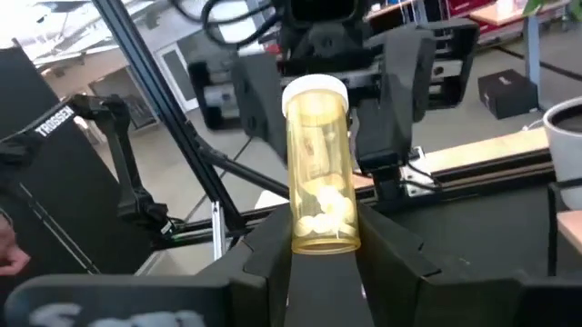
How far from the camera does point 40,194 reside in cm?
177.6

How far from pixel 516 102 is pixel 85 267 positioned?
3362 mm

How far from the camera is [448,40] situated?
0.181 m

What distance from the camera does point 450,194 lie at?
1.780ft

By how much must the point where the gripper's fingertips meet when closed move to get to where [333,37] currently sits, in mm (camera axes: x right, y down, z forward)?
(16, -102, 83)

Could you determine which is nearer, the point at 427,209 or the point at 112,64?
the point at 427,209

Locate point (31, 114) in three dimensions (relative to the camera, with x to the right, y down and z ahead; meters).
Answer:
(-1.640, -0.317, 1.828)

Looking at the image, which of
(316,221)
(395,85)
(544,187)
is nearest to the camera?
(316,221)

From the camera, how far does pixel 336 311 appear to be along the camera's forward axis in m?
0.434

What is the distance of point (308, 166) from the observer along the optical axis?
0.102 m

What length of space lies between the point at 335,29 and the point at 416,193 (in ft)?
1.473

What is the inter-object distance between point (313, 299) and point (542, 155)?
480 millimetres

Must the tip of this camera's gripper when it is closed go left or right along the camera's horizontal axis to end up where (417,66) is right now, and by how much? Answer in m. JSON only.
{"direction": "right", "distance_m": 0.061}

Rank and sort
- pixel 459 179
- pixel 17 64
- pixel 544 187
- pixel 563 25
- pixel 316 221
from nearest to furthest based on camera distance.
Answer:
pixel 316 221, pixel 544 187, pixel 459 179, pixel 17 64, pixel 563 25

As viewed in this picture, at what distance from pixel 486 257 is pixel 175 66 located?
4.916m

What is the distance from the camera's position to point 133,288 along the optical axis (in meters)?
0.034

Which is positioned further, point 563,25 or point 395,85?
point 563,25

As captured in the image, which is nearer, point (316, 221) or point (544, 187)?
point (316, 221)

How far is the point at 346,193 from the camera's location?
0.099m

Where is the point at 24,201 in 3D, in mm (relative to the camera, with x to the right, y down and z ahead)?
(-1559, 209, 1691)

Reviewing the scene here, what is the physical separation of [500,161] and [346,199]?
0.590 meters

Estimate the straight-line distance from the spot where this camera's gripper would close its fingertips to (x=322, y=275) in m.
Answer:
0.432

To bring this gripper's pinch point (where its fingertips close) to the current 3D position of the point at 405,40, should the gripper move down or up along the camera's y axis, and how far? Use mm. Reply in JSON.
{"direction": "up", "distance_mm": 90}

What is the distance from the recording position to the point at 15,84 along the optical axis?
5.834 feet

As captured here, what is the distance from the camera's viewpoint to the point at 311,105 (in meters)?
0.111

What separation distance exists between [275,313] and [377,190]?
1.800 feet

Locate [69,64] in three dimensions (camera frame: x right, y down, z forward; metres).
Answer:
(-3.004, -1.354, 3.921)
